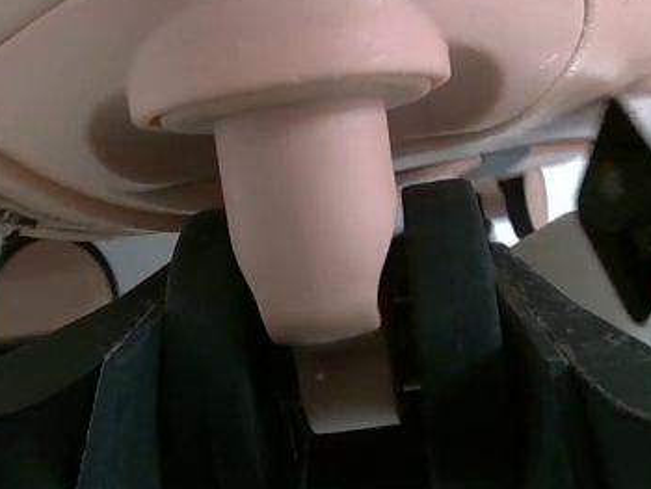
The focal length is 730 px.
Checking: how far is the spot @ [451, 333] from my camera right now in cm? 10.2 cm.
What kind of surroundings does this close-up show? It shows a close-up of smooth, pale pinkish-beige molded parts, with a bright, blurry background behind them.
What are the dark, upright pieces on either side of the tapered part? The gripper's fingers
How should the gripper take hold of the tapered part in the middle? Close evenly on both sides, gently
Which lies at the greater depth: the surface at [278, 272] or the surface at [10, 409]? The surface at [278, 272].
